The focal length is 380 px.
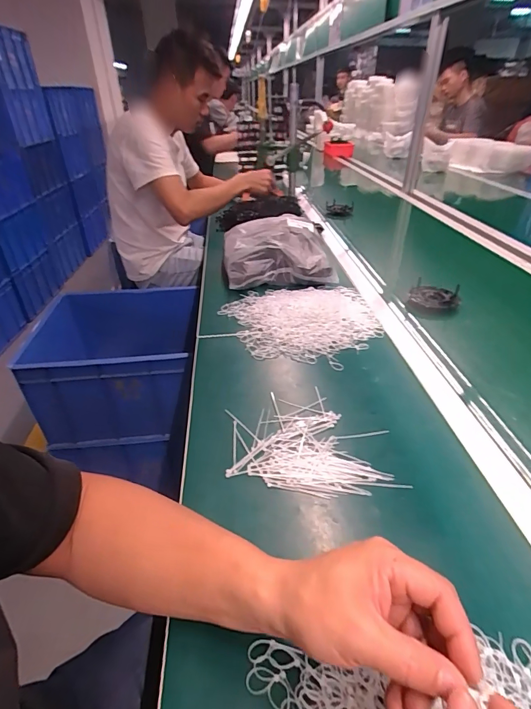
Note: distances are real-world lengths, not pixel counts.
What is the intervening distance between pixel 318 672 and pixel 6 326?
2.12 meters

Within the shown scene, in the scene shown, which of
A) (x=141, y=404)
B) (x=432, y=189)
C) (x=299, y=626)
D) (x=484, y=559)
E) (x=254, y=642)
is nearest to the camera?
(x=299, y=626)

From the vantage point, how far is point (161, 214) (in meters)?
1.22

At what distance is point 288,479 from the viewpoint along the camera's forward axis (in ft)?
1.44

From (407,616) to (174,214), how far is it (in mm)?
1132

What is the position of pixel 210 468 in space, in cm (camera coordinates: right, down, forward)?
(-6.5, 13.5, 45.3)

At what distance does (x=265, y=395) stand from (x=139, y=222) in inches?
38.49

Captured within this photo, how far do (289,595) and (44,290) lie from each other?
2.45 meters

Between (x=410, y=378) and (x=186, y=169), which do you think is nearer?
(x=410, y=378)

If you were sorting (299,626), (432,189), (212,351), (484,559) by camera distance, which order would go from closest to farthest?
(299,626), (484,559), (212,351), (432,189)

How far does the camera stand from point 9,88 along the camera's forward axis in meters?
1.77

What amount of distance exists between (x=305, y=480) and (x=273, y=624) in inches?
7.42

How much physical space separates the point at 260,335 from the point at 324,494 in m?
0.34

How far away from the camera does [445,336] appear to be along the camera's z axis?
2.292 feet

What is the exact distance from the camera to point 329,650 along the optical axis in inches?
8.97

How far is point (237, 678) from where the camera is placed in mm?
291

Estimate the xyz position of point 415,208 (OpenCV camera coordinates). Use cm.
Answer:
(59.3, -57.8, 151.6)

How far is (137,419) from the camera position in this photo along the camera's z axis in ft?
3.44

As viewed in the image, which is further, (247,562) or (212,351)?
(212,351)

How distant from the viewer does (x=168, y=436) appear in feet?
3.58

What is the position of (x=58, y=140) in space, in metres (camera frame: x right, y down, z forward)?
(-1.211, -1.253, 2.240)

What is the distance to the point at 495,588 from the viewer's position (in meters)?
0.34

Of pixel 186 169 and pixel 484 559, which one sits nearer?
pixel 484 559
